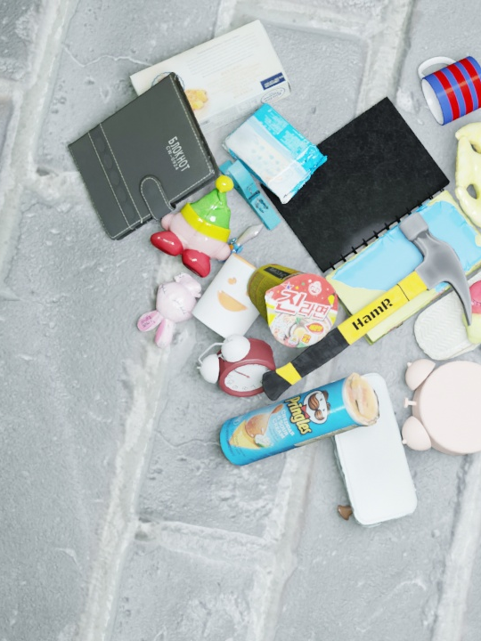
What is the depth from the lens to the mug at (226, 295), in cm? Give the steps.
Edges: (255, 266), (210, 329)
Physical size across the view ≈ 11.0 cm
Size in pixels = √((255 - 210)² + (329 - 266)²) = 77 px
Focal length ≈ 820 px
Depth = focal length × physical size / size in pixels = 820 × 11.0 / 77 = 117.1 cm
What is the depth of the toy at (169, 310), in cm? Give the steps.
Edges: (194, 278), (154, 343)
Physical size across the view ≈ 11.0 cm
Size in pixels = √((194 - 154)² + (343 - 278)²) = 76 px
Depth = focal length × physical size / size in pixels = 820 × 11.0 / 76 = 118.7 cm
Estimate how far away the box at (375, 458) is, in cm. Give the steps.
Edges: (363, 375), (402, 518)
Physical size across the view ≈ 20.7 cm
Size in pixels = √((402 - 363)² + (518 - 375)²) = 148 px
Depth = focal length × physical size / size in pixels = 820 × 20.7 / 148 = 114.7 cm
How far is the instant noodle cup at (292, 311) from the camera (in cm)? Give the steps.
Edges: (251, 301), (338, 301)
Physical size across the view ≈ 11.7 cm
Size in pixels = 338 - 251 = 87 px
Depth = focal length × physical size / size in pixels = 820 × 11.7 / 87 = 110.3 cm
